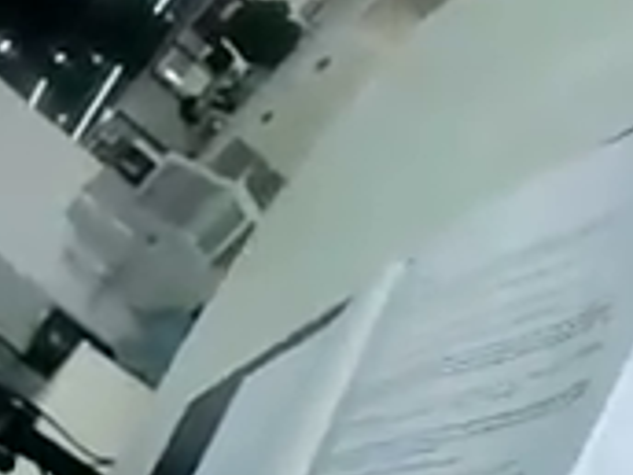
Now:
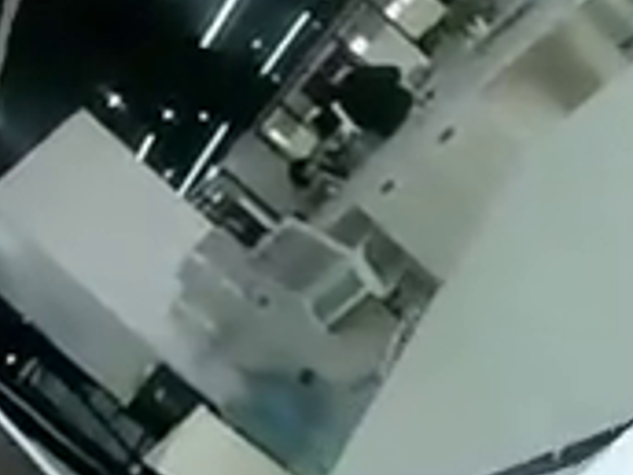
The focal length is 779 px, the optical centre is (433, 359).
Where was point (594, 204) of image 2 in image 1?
[404, 107]
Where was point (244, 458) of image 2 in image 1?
[130, 392]
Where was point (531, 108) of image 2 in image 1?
[396, 25]
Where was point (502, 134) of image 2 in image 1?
[366, 53]
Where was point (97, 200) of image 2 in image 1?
out of view
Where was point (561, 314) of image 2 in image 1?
[352, 206]
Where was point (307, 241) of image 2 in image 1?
[190, 175]
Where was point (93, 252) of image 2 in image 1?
out of view
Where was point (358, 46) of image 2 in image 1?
out of view
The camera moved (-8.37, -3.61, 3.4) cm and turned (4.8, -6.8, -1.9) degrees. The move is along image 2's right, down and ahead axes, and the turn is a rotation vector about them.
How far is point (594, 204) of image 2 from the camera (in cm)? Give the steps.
Match in image 1: (404, 107)
Lens distortion: too large to triangulate
Depth by eye ~ 70.2 cm
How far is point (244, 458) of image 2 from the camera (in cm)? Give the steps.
Match in image 1: (130, 392)
Lens distortion: too large to triangulate
Depth by eye ~ 209.1 cm
